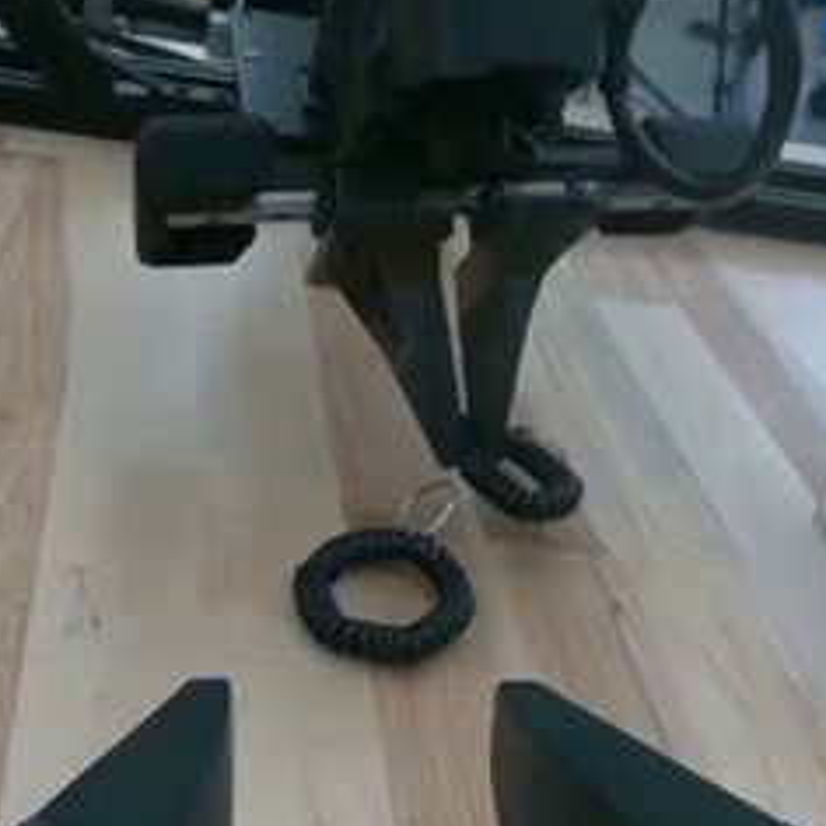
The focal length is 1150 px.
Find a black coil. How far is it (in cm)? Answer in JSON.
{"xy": [379, 642], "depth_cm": 29.2}
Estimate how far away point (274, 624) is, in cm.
29.9
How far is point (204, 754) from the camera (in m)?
0.087
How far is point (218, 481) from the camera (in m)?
0.344
